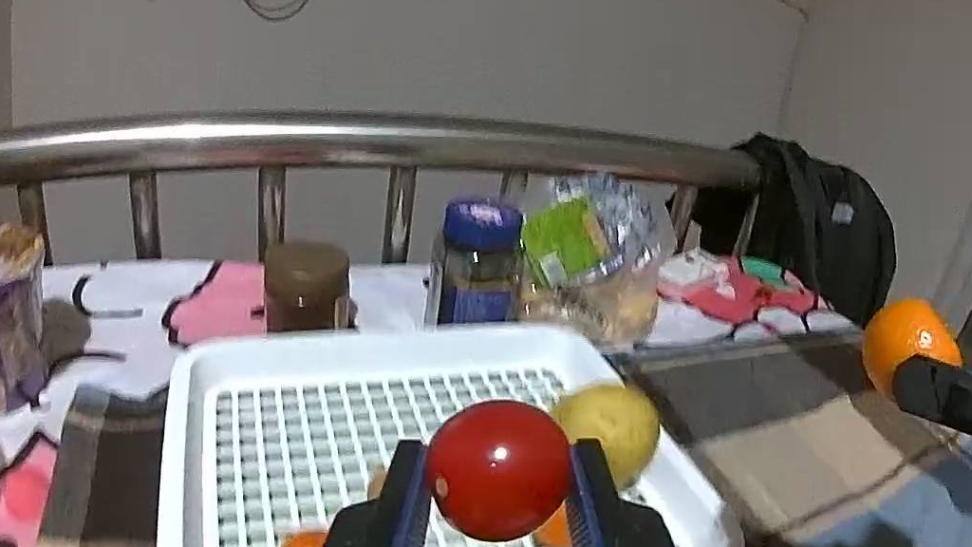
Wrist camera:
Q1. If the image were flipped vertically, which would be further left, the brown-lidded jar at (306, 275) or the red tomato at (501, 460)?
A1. the brown-lidded jar

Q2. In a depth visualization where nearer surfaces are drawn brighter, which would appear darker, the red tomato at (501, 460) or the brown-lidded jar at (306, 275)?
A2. the brown-lidded jar

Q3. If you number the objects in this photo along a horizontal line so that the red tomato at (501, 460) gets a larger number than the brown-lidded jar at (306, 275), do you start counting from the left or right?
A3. left

